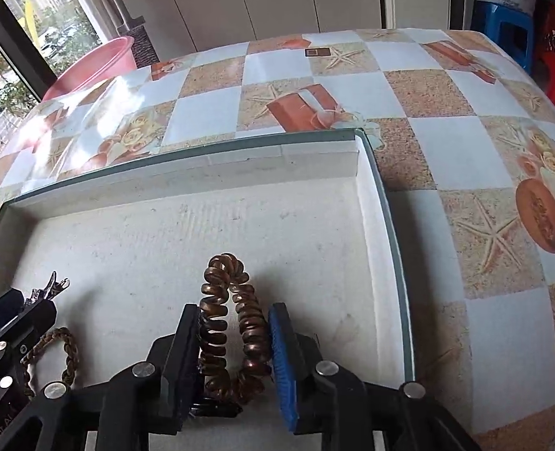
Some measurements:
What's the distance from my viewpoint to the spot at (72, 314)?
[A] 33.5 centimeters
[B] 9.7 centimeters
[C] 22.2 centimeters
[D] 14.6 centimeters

D

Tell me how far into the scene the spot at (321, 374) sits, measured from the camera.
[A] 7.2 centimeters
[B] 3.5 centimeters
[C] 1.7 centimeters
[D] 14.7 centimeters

A

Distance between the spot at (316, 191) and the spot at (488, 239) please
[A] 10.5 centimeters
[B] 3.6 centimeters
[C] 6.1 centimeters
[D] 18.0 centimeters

A

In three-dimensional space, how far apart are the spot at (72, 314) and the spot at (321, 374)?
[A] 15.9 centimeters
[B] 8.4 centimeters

A

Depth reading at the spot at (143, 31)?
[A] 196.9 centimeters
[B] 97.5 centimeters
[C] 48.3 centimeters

B

